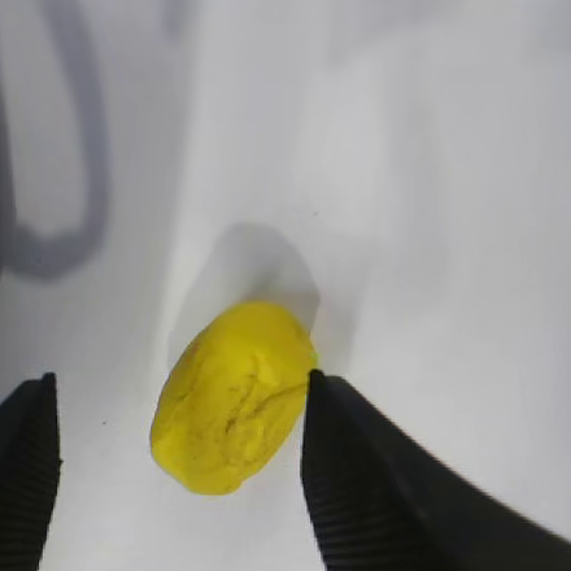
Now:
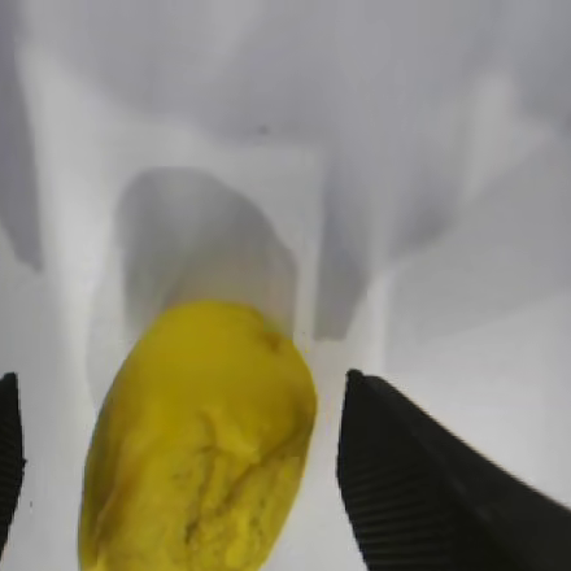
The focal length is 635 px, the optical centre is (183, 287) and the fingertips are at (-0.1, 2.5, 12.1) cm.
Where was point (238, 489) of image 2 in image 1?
[263, 406]
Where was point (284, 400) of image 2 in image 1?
[300, 363]
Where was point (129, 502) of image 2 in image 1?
[199, 399]
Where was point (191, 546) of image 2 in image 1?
[227, 434]
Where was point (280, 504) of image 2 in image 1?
[281, 430]
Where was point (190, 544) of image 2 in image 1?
[227, 432]
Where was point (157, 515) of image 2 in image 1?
[213, 410]
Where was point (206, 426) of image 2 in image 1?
[254, 363]
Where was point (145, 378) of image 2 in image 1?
[224, 330]
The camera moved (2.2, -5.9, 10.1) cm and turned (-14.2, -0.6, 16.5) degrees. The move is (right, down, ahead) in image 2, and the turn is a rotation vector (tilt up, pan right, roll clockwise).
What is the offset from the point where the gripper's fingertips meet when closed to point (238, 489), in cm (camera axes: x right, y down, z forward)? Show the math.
Match in image 1: (263, 406)
Lens distortion: small
Corrected for the turn = (263, 406) rotated by (14.2, 0.6, -16.5) degrees = (277, 221)
Disparity in y = 221 - 489 = -268 px
Pixels from centre = 221 - 287 = -66 px
Depth = (focal length * move down - pixels from centre * move ahead) / disparity = (635 * (-5.9) - (-66) * 10.1) / (-268) = (-3746.5 - (-666.6)) / (-268) = -3079.9 / (-268) = 11.5 cm
Right of the camera = (x - centre x) * depth / focal length = (238 - 183) * 11.5 / 635 = 1.0 cm
Down from the camera = (y - centre y) * depth / focal length = (489 - 287) * 11.5 / 635 = 3.7 cm
From the fingertips = (right, down, depth) - fingertips = (1.0, 3.7, 11.5) - (-0.1, 2.5, 12.1) = (1.1, 1.2, -0.6) cm
If I closed now, would that point be between the fingertips? yes
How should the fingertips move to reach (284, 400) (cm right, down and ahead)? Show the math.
Match in image 1: (300, 363)
Lens distortion: small
Corrected for the turn = (300, 363) rotated by (14.2, 0.6, -16.5) degrees = (302, 169)
Disparity in y = 169 - 400 = -231 px
Pixels from centre = 169 - 287 = -118 px
Depth = (focal length * move down - pixels from centre * move ahead) / disparity = (635 * (-5.9) - (-118) * 10.1) / (-231) = (-3746.5 - (-1191.8)) / (-231) = -2554.7 / (-231) = 11.1 cm
Right of the camera = (x - centre x) * depth / focal length = (284 - 183) * 11.1 / 635 = 1.8 cm
Down from the camera = (y - centre y) * depth / focal length = (400 - 287) * 11.1 / 635 = 2.0 cm
From the fingertips = (right, down, depth) - fingertips = (1.8, 2.0, 11.1) - (-0.1, 2.5, 12.1) = (1.9, -0.5, -1.0) cm
If I closed now, would that point be between the fingertips? yes
